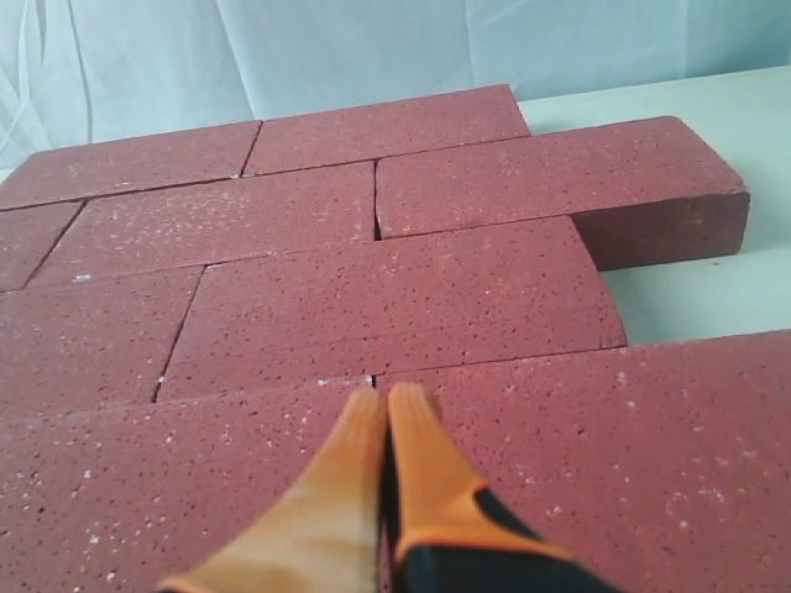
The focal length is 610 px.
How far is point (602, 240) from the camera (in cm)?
39.8
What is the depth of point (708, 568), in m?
0.21
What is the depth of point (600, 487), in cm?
23.8
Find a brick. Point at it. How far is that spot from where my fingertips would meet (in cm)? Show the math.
Where the fingertips would meet: at (391, 431), depth: about 12.0 cm
Brick: at (649, 197), depth: about 39.0 cm
Forward = object depth - fingertip depth = 39.0 - 12.0 = 27.0 cm
Right of the fingertips: about 16.3 cm
Down from the fingertips: about -7.8 cm
Straight-line distance = sqrt(forward^2 + right^2 + down^2) = sqrt(27.0^2 + 16.3^2 + (-7.8)^2) = 32.5 cm
